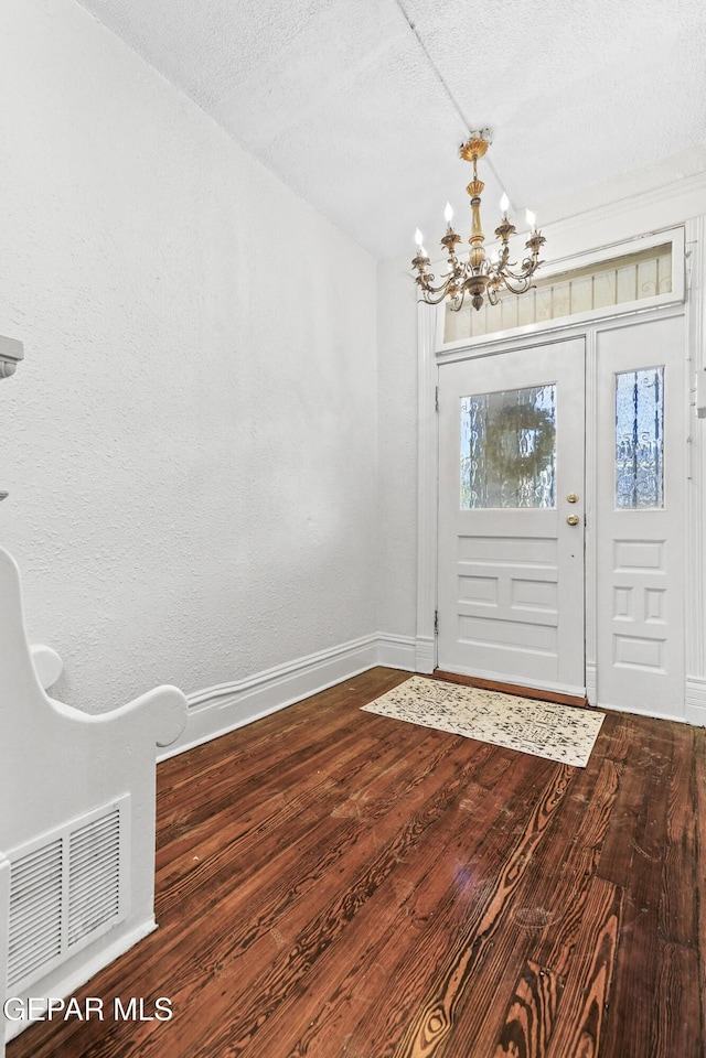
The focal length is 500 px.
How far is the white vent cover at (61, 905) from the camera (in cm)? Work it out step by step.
Edge pixels: (127, 797), (11, 990)
Physical span ≈ 44.8 cm
Span in pixels = √((127 - 11)² + (990 - 797)²) = 225 px
Depth = focal length · physical span / span in pixels = 500 · 44.8 / 225 = 99.6 cm
